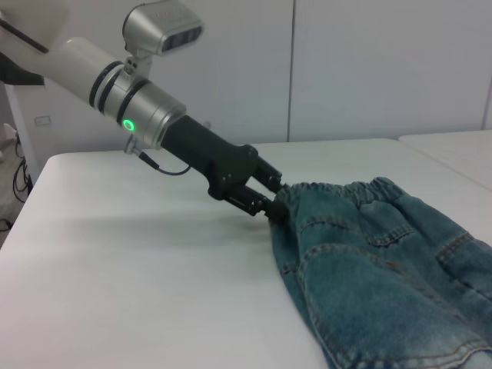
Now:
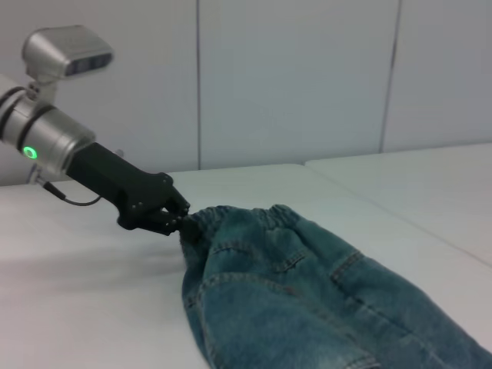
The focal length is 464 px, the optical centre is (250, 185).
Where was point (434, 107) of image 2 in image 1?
out of view
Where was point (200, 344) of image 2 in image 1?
[300, 310]
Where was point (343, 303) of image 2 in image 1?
[449, 285]
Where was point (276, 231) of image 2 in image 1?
[374, 205]
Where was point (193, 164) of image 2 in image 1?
[282, 136]
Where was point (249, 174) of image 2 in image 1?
[339, 147]
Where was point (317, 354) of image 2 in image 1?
[429, 334]
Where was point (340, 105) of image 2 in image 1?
[441, 78]
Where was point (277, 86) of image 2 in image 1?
[374, 56]
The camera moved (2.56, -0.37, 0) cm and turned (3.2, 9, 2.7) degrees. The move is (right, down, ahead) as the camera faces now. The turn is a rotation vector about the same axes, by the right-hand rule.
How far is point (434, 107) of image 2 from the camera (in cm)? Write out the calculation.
Same point in image 1: out of view, so can't triangulate
Depth by eye: about 96.6 cm
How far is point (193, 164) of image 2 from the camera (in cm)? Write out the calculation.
Same point in image 1: (282, 136)
Lens distortion: small
Corrected for the turn = (282, 136) rotated by (-3.2, -9, -2.7) degrees = (207, 162)
Parallax in x = 207 - 193 = 14 px
Pixels from centre = 207 - 250 = -43 px
Depth = (focal length * move right - pixels from centre * move ahead) / parallax = (464 * 2.56 - (-43) * 0) / 14 = (1187.84 - 0) / 14 = 1187.84 / 14 = 84.8 cm
